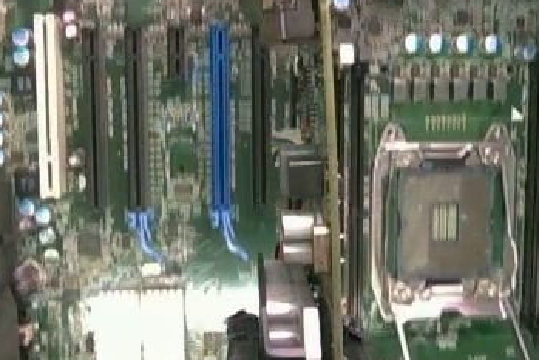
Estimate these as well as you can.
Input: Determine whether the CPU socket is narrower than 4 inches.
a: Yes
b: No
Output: a
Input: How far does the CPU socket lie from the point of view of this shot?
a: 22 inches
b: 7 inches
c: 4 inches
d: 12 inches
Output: d
